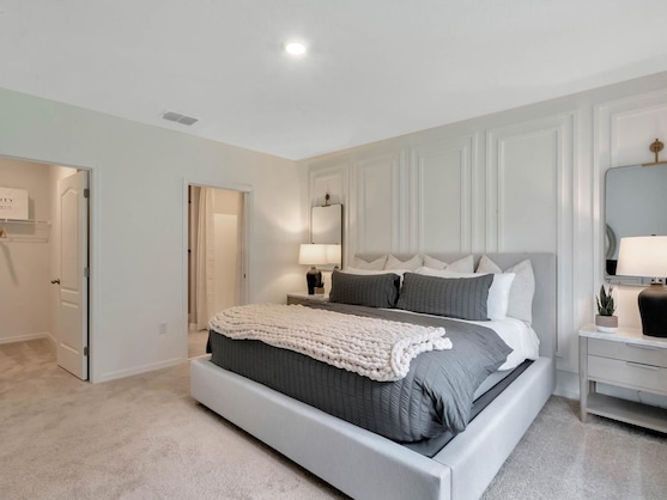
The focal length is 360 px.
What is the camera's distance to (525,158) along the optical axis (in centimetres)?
312

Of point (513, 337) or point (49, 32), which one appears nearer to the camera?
point (49, 32)

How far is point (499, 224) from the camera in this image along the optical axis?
3252 millimetres

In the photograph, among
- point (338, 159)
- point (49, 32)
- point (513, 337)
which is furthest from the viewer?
point (338, 159)

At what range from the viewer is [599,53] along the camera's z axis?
2248 mm

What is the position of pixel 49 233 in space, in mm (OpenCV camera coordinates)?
(-3905, -224, 4967)

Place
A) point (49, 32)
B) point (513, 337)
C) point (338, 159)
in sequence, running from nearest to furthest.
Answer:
point (49, 32)
point (513, 337)
point (338, 159)

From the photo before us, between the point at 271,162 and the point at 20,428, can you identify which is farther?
the point at 271,162

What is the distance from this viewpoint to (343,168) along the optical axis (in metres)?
4.54

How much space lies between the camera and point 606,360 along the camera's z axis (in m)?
2.39

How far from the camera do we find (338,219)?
179 inches

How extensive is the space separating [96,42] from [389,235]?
2995 mm

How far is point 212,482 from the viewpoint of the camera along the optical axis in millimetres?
1842

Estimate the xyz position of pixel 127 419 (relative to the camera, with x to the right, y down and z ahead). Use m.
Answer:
(-1.44, 1.18, 2.52)

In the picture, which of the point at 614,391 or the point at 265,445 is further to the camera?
the point at 614,391

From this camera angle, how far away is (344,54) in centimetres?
226

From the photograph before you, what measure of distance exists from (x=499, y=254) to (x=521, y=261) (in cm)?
20

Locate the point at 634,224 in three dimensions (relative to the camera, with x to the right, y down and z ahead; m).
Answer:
(2.17, -0.19, 2.61)

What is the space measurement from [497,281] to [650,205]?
115 centimetres

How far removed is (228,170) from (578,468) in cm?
399

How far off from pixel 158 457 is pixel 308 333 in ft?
3.64

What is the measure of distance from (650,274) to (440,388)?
1.71 meters

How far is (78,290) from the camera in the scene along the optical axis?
3.27 meters
